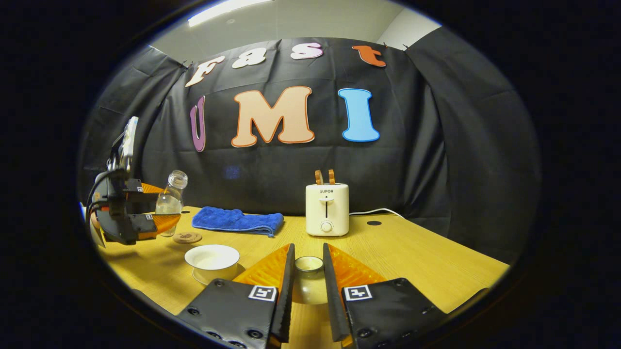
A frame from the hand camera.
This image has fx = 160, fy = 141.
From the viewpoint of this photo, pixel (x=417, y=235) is 13.6 inches away.
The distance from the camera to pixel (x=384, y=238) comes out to 14.9 inches.
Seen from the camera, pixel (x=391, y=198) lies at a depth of 24.5 inches.
